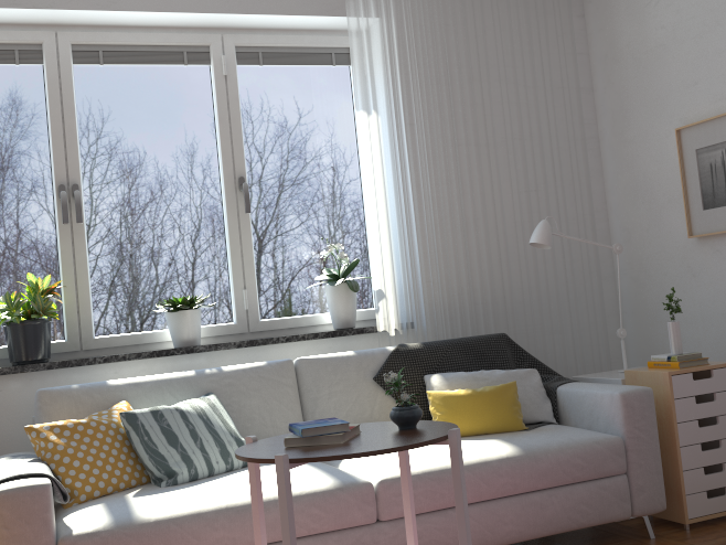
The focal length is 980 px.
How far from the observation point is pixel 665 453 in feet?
13.1

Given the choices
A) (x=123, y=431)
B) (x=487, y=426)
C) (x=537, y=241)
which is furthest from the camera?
(x=537, y=241)

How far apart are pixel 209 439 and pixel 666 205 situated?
2.50 meters

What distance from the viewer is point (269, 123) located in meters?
4.84

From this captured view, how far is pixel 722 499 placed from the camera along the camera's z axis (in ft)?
13.1

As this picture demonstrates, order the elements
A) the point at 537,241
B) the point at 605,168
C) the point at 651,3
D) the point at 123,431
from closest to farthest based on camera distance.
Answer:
the point at 123,431 < the point at 537,241 < the point at 651,3 < the point at 605,168

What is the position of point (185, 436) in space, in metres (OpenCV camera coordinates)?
(-0.65, 0.60, 3.66)

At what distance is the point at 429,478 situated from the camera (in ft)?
11.5

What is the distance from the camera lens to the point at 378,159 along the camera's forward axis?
4.69 metres

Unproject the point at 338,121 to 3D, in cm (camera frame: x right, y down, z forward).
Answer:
(-13, -77, 496)

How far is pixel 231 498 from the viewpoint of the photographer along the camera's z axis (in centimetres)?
330

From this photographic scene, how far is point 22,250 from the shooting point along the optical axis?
440 centimetres

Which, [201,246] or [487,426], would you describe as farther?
[201,246]

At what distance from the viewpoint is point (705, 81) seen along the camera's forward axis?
4403mm

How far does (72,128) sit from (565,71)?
248 cm

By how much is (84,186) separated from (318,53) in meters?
1.34

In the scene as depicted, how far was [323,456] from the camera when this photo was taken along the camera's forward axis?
7.98 ft

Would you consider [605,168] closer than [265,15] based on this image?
No

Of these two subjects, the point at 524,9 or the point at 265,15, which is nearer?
the point at 265,15

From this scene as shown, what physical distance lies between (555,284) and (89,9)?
101 inches

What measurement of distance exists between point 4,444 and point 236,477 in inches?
44.3

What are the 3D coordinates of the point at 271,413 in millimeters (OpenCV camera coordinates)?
(-373, 577, 4067)

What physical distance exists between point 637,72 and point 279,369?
2.35 meters
